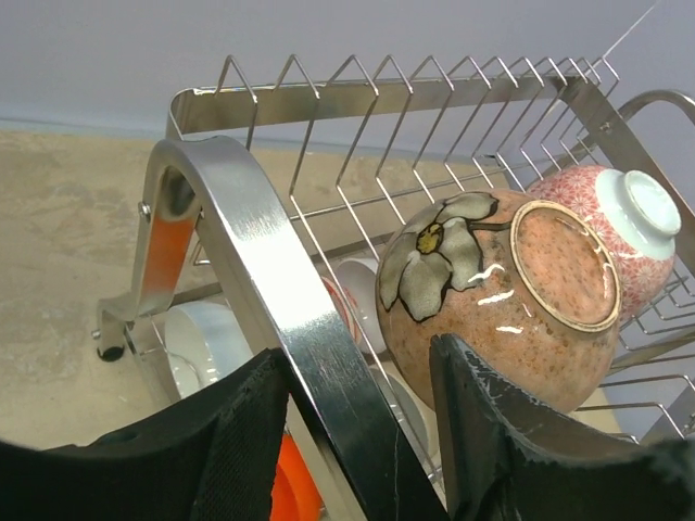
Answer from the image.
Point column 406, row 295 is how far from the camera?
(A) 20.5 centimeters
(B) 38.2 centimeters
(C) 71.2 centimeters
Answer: (A) 20.5 centimeters
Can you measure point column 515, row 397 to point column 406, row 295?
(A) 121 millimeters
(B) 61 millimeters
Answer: (A) 121 millimeters
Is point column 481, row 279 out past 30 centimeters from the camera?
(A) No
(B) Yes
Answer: (A) No
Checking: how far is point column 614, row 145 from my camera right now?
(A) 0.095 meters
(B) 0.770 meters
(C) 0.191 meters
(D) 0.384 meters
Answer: (D) 0.384 meters
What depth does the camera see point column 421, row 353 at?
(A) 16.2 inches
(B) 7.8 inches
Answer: (B) 7.8 inches
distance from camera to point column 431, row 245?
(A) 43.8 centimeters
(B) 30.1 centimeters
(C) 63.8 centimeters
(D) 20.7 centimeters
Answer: (D) 20.7 centimeters
